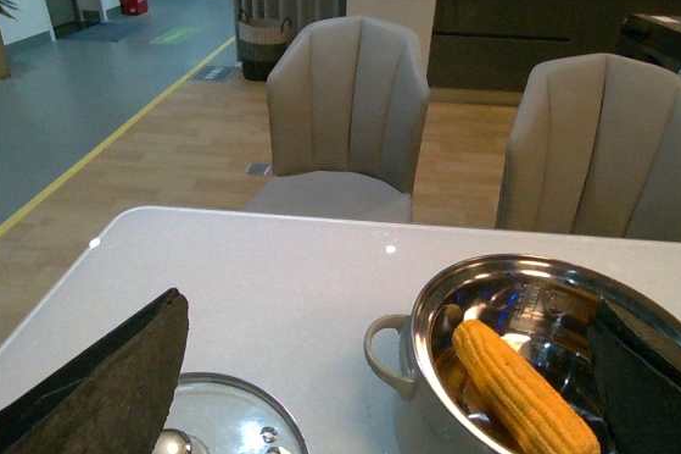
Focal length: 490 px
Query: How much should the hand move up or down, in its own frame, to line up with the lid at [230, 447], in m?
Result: Down 0.345 m.
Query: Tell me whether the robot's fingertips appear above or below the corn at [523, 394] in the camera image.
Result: Above.
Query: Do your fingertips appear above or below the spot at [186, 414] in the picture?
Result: Above.
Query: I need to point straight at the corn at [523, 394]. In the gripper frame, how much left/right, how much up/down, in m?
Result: Right 0.135 m; down 0.249 m.
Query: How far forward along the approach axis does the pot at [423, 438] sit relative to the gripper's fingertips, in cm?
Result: Around 15.7 cm.
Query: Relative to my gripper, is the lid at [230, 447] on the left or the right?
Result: Left.
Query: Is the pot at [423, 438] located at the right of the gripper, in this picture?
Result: Yes.
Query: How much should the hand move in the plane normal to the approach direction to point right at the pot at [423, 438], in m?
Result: Right 0.054 m; down 0.271 m.
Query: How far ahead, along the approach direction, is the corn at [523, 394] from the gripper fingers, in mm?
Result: Around 180 mm.
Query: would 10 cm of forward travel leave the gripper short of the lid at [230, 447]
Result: Yes.
